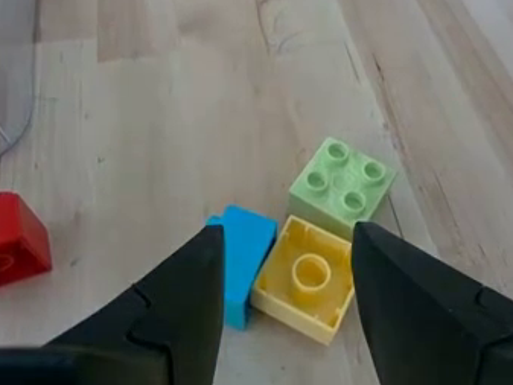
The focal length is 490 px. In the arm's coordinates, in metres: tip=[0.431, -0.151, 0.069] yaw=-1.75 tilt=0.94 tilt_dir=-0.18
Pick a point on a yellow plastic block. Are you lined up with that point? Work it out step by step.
Yellow plastic block: pixel (306, 277)
Going straight down, the gripper lands at: (275, 337)
Offset right in the image ≈ 0.011 m
Offset up in the image ≈ 0.016 m
Image right, in the arm's axes = (cos(yaw), sin(yaw)) = (cos(-1.75), sin(-1.75)) = (-0.178, -0.984)
Image up, in the arm's axes = (-sin(yaw), cos(yaw)) = (0.984, -0.178)
Move = offset right · image right + offset up · image up = 0.011 · (-0.178, -0.984) + 0.016 · (0.984, -0.178) = (0.014, -0.014) m
Target = tip + move = (0.431, -0.151) + (0.014, -0.014) = (0.445, -0.165) m
Distance to move = √(0.014² + (-0.014)²) = 0.01980 m
Lined up (within 0.02 m)? 0.01980 < 0.02, so yes
